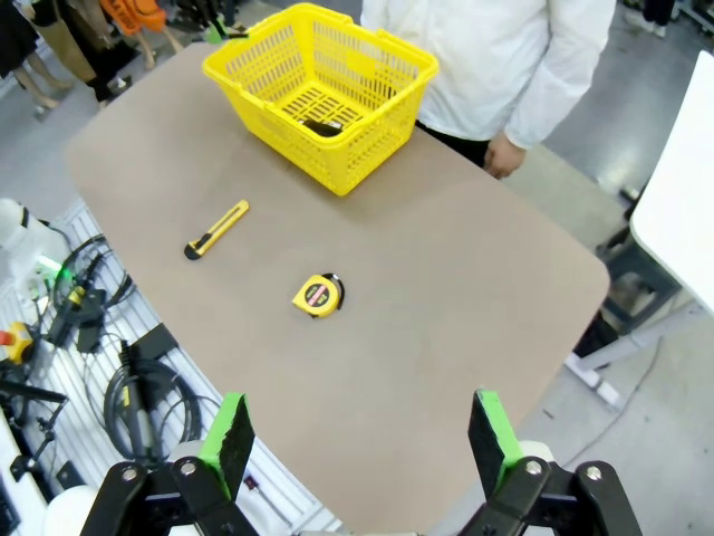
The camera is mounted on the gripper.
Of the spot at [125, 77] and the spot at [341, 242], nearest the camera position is the spot at [341, 242].
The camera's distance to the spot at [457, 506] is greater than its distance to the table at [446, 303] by 69.5 cm.
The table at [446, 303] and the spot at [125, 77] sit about 275.4 cm from each other.
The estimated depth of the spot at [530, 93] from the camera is 64.1 cm.
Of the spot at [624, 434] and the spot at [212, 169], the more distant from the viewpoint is the spot at [624, 434].
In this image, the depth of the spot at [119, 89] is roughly 219.0 cm.
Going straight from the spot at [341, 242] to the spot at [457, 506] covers 117.9 cm.
